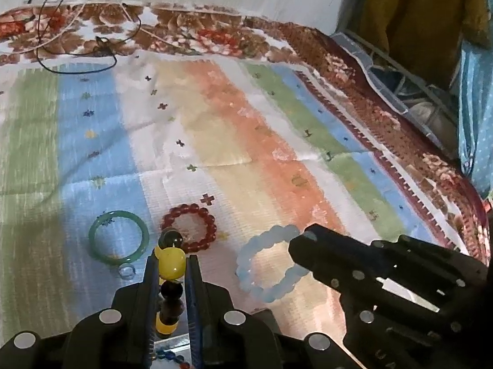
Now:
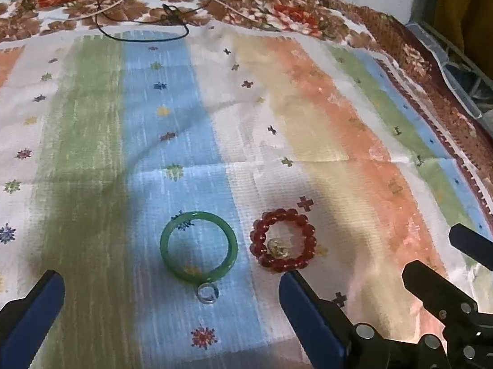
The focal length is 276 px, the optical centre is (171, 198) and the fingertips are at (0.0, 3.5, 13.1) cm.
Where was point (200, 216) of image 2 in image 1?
[118, 214]
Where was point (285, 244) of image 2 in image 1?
[190, 231]
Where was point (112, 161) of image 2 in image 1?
[50, 176]
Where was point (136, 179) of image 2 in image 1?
[69, 189]
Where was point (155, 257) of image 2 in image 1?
[85, 248]
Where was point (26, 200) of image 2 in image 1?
out of view
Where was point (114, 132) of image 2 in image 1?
[51, 153]
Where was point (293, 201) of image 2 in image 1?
[196, 198]
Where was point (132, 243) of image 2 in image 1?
[67, 238]
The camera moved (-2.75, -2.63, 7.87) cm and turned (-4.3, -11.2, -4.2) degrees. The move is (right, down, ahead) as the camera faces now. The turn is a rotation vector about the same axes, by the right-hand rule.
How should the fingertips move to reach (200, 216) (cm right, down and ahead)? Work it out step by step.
Match in image 1: (118, 214)
Lens distortion: small
With the camera's turn undone = (118, 214) rotated by (4.3, 11.2, 4.2) degrees = (172, 191)
Disparity in x = 172 - 200 = -28 px
Pixels from centre = 172 - 171 = 1 px
Depth = (focal length * move right - pixels from centre * move ahead) / disparity = (276 * (-2.75) - 1 * 7.87) / (-28) = (-759 - 7.87) / (-28) = -766.87 / (-28) = 27.4 cm
Right of the camera = (x - centre x) * depth / focal length = (200 - 171) * 27.4 / 276 = 2.9 cm
Down from the camera = (y - centre y) * depth / focal length = (216 - 198) * 27.4 / 276 = 1.8 cm
From the fingertips = (right, down, depth) - fingertips = (2.9, 1.8, 27.4) - (0.0, 3.5, 13.1) = (2.9, -1.7, 14.3) cm
If I closed now, would that point be between the fingertips? no
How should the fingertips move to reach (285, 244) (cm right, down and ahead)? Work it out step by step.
Match in image 1: (190, 231)
Lens distortion: too large to triangulate
Depth by eye ~ 26.2 cm
Right of the camera ~ 11.7 cm
Down from the camera ~ 4.7 cm
From the fingertips = (right, down, depth) - fingertips = (11.7, 4.7, 26.2) - (0.0, 3.5, 13.1) = (11.7, 1.2, 13.1) cm
If I closed now, would that point be between the fingertips? no
